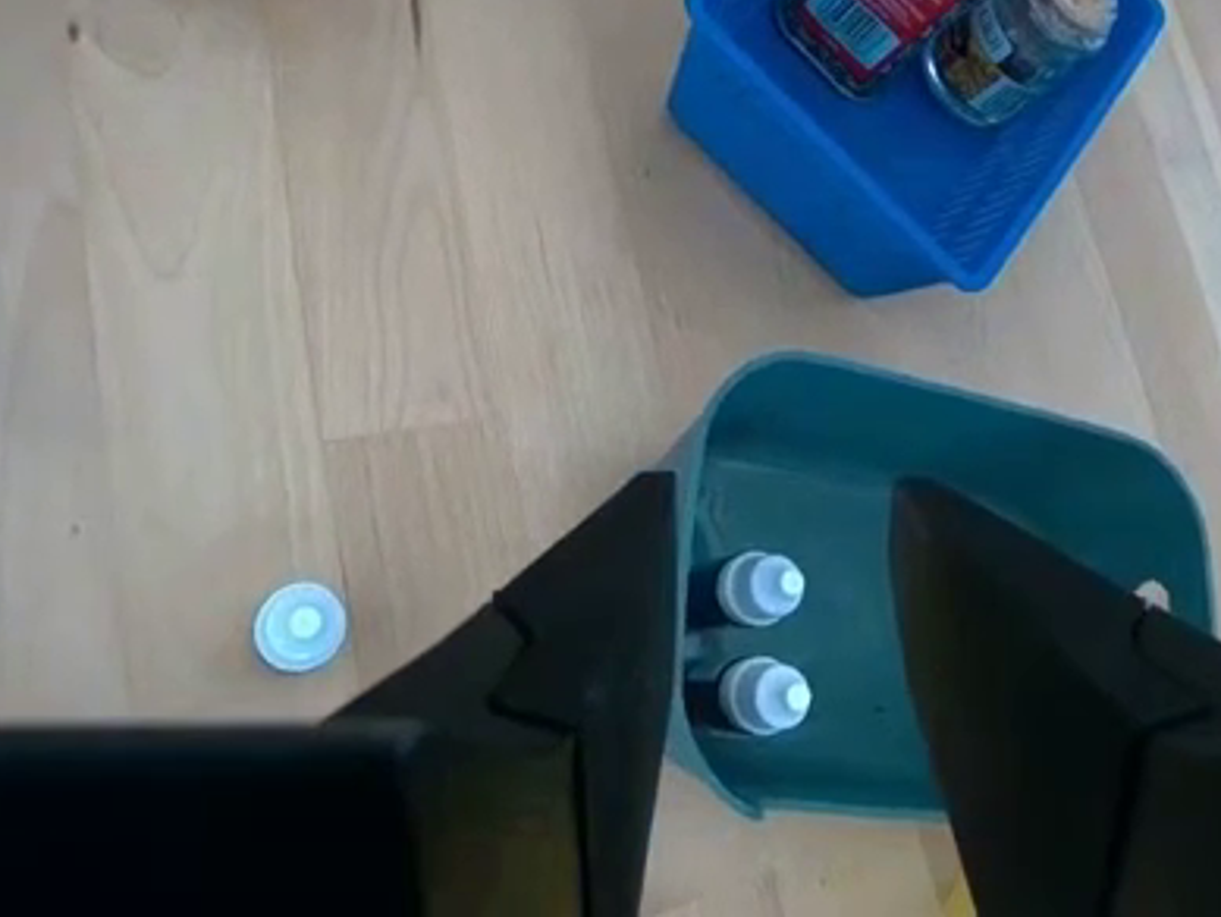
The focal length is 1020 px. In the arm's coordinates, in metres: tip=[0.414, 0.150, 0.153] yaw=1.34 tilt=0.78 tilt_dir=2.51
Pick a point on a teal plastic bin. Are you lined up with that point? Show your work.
Teal plastic bin: pixel (817, 428)
Where the gripper would land if lowered straight down: (497, 629)
Offset right in the picture ≈ 0.078 m
Offset up in the picture ≈ 0.054 m
Picture right, in the arm's axes = (cos(yaw), sin(yaw)) = (cos(1.34), sin(1.34)) = (0.229, 0.973)
Picture up, in the arm's axes = (-sin(yaw), cos(yaw)) = (-0.973, 0.229)
Move = offset right × picture right + offset up × picture up = 0.078 × (0.229, 0.973) + 0.054 × (-0.973, 0.229) = (-0.035, 0.088) m
Goal = tip + move = (0.414, 0.150) + (-0.035, 0.088) = (0.379, 0.238) m
Length of the move = √((-0.035)² + 0.088²) = 0.095 m
Lined up (within 0.02 m)? 0.095 ≥ 0.02, so no
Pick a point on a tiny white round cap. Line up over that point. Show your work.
Tiny white round cap: pixel (302, 617)
Where the gripper would land if lowered straight down: (497, 629)
Offset right in the picture ≈ -0.047 m
Offset up in the picture ≈ -0.002 m
Picture right, in the arm's axes = (cos(yaw), sin(yaw)) = (cos(1.34), sin(1.34)) = (0.229, 0.973)
Picture up, in the arm's axes = (-sin(yaw), cos(yaw)) = (-0.973, 0.229)
Move = offset right × picture right + offset up × picture up = -0.047 × (0.229, 0.973) + (-0.002) × (-0.973, 0.229) = (-0.009, -0.046) m
Goal = tip + move = (0.414, 0.150) + (-0.009, -0.046) = (0.405, 0.104) m
Length of the move = √((-0.009)² + (-0.046)²) = 0.047 m
Lined up before moving (within 0.02 m)? 0.047 ≥ 0.02, so no
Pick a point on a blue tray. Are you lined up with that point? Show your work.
Blue tray: pixel (874, 196)
Where the gripper would land if lowered straight down: (497, 629)
Offset right in the picture ≈ 0.082 m
Offset up in the picture ≈ 0.112 m
Picture right, in the arm's axes = (cos(yaw), sin(yaw)) = (cos(1.34), sin(1.34)) = (0.229, 0.973)
Picture up, in the arm's axes = (-sin(yaw), cos(yaw)) = (-0.973, 0.229)
Move = offset right × picture right + offset up × picture up = 0.082 × (0.229, 0.973) + 0.112 × (-0.973, 0.229) = (-0.090, 0.105) m
Goal = tip + move = (0.414, 0.150) + (-0.090, 0.105) = (0.324, 0.255) m
Length of the move = √((-0.090)² + 0.105²) = 0.138 m
Lined up (within 0.02 m)? 0.138 ≥ 0.02, so no
